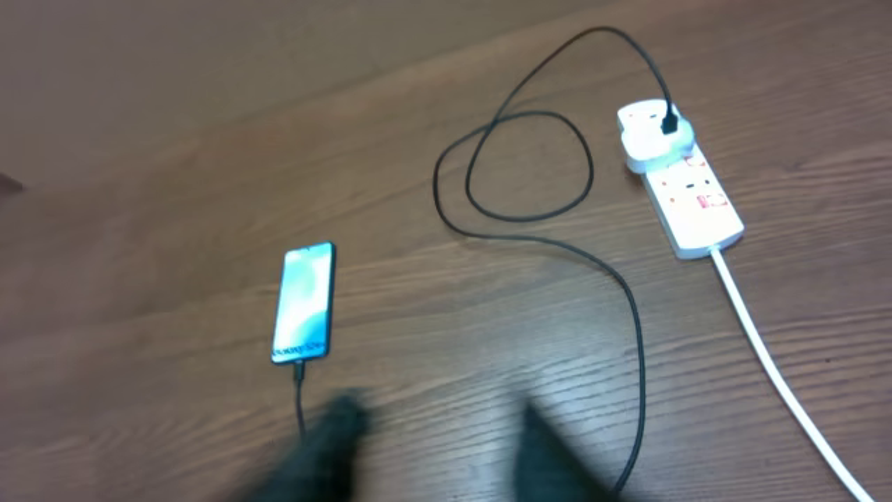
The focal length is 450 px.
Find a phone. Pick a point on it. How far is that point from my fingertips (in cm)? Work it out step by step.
Where the fingertips would meet: pixel (440, 415), depth ≈ 9.5 cm
Phone: pixel (301, 335), depth ≈ 54.7 cm
Ahead = object depth - fingertip depth = 54.7 - 9.5 = 45.2 cm
Right of the fingertips ≈ -17.0 cm
Down from the fingertips ≈ 7.0 cm
Distance = √(ahead² + right² + down²) = √(45.2² + (-17.0)² + 7.0²) = 48.8 cm
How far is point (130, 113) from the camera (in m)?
0.815
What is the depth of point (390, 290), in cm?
55.0
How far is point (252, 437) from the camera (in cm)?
51.0
